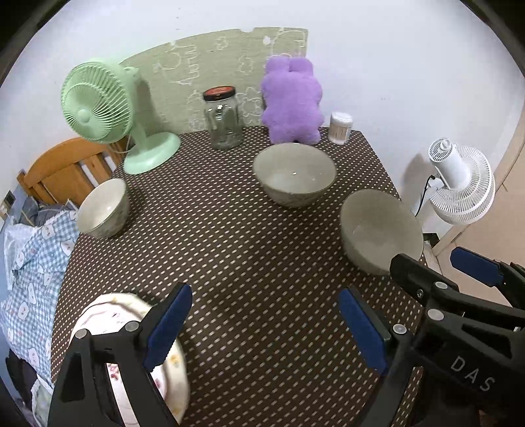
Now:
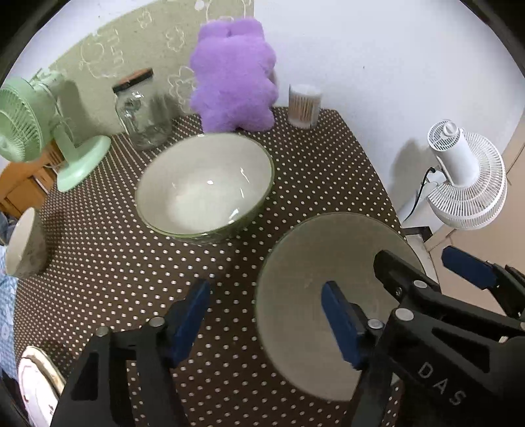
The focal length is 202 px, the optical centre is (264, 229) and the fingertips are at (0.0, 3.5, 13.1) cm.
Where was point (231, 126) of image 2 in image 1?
[292, 139]
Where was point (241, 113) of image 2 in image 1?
[299, 131]
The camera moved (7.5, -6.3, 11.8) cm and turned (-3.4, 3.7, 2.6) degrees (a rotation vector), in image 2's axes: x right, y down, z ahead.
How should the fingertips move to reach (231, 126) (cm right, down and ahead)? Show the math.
Same point in image 1: (292, 139)
Lens distortion: too large to triangulate
Depth ~ 28.5 cm
Right of the camera ~ -5.3 cm
Down from the camera ~ -16.1 cm
From the fingertips = (right, down, depth) - fingertips = (-5.3, -16.1, 28.5) - (0.0, 3.5, 13.1) = (-5.3, -19.6, 15.4) cm
Between the fingers? no
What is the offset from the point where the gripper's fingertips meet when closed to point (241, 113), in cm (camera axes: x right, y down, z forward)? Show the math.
Same point in image 1: (299, 131)
Lens distortion: too large to triangulate
Depth ~ 26.4 cm
Right of the camera ~ -3.4 cm
Down from the camera ~ -17.1 cm
From the fingertips = (right, down, depth) - fingertips = (-3.4, -17.1, 26.4) - (0.0, 3.5, 13.1) = (-3.4, -20.6, 13.3) cm
Between the fingers? no
